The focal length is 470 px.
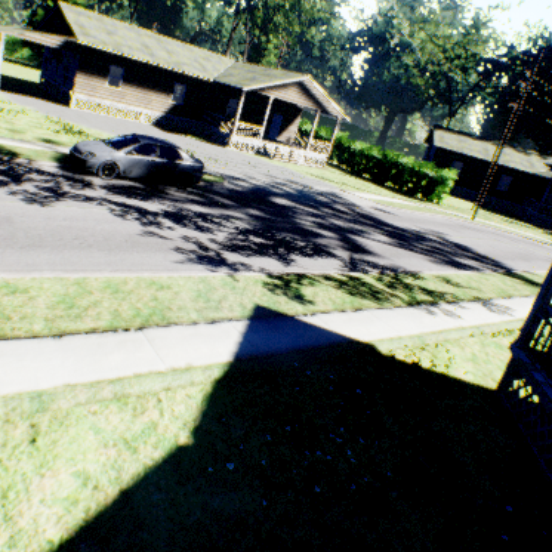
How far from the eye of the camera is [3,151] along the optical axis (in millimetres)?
15693

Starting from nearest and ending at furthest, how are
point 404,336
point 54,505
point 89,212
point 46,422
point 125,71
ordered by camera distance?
point 54,505 → point 46,422 → point 404,336 → point 89,212 → point 125,71

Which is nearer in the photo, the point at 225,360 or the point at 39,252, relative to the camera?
the point at 225,360

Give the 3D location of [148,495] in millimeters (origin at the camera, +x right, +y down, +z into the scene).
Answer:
(-1340, 2271, 5179)

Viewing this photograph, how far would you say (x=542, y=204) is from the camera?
4432 cm

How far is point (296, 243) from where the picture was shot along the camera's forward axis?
15.8 m

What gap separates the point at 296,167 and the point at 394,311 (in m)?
24.8

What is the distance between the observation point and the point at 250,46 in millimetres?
73810

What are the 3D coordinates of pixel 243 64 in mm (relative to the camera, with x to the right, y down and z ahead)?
(-2901, -18918, 40510)

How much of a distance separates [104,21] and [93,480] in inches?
1454

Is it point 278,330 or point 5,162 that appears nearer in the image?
point 278,330

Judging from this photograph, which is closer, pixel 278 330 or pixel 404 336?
pixel 278 330

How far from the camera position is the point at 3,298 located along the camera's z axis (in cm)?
755

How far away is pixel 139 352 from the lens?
7286 millimetres

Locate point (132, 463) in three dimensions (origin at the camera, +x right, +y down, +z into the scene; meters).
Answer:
(-1.61, 2.07, 5.48)

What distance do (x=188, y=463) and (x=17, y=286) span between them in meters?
4.53

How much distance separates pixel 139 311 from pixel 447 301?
30.9ft

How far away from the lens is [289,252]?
14.6m

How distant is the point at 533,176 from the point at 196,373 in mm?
50752

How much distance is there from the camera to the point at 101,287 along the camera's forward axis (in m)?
8.80

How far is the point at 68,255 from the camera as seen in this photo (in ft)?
32.6

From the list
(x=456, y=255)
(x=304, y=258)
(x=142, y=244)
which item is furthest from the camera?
(x=456, y=255)

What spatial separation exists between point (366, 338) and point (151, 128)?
93.6ft
